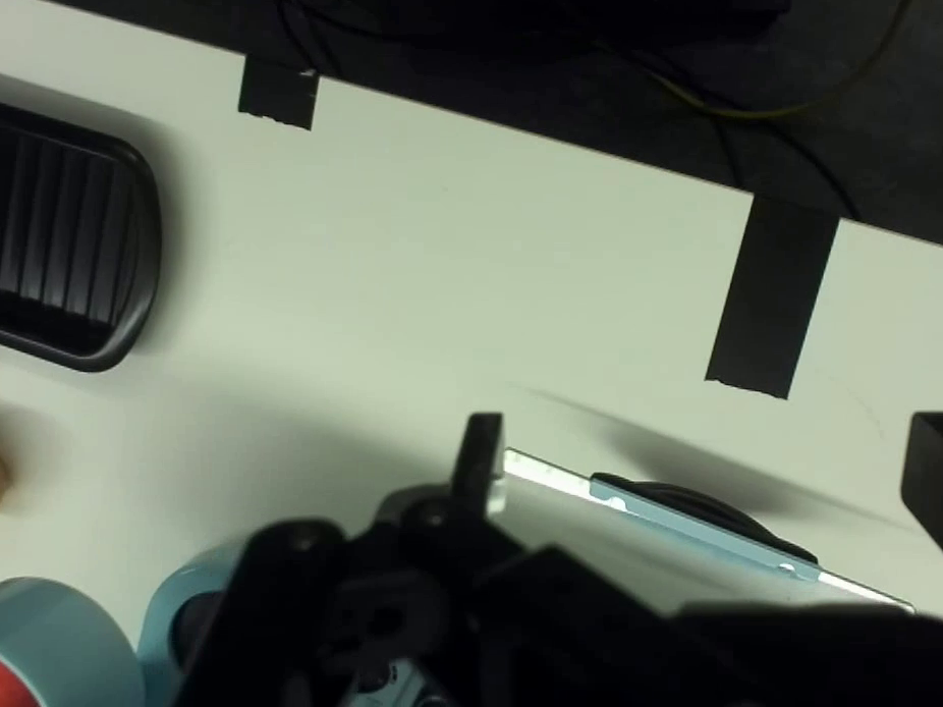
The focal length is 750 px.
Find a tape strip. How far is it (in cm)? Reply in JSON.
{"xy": [774, 295], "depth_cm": 43.7}
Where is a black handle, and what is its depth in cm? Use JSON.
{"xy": [708, 503], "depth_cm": 46.0}
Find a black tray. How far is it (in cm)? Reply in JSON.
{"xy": [54, 222], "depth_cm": 49.6}
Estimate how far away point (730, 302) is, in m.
0.442
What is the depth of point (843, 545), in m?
0.460
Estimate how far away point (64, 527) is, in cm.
55.1
